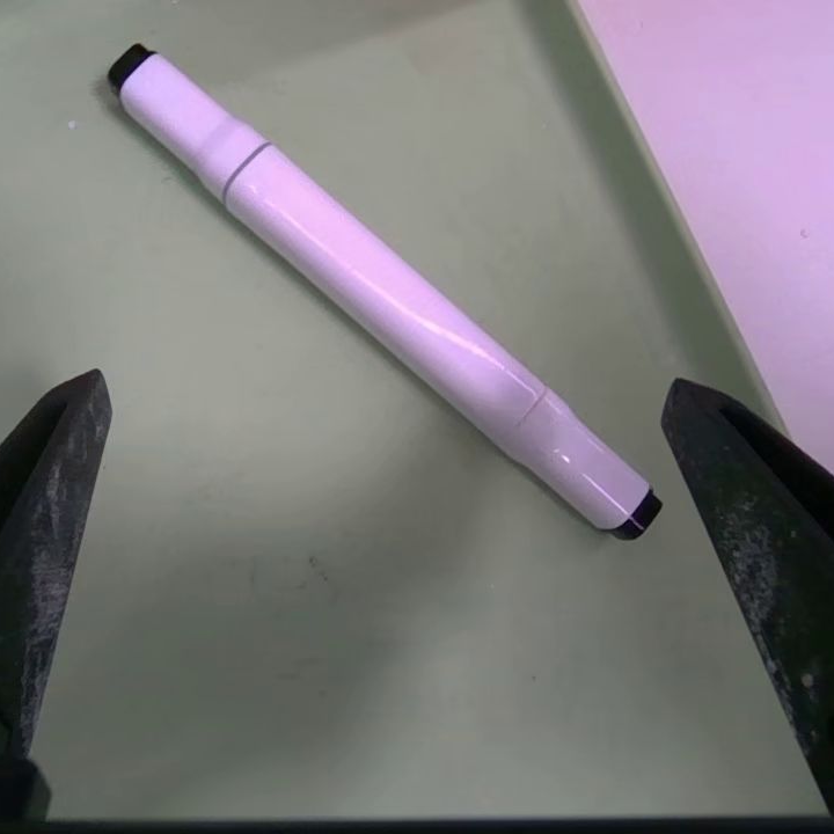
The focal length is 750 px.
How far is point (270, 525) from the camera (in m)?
0.163
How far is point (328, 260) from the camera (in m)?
0.158
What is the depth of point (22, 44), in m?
0.171
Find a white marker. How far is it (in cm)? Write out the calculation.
Position in the image: (374, 283)
Endpoints: (118, 60), (645, 527)
Apparent size = √((645 − 118)² + (527 − 60)²) = 704 px
True size ≈ 15.0 cm
Depth = focal length × true size / apparent size = 750 × 15.0 / 704 = 16.0 cm
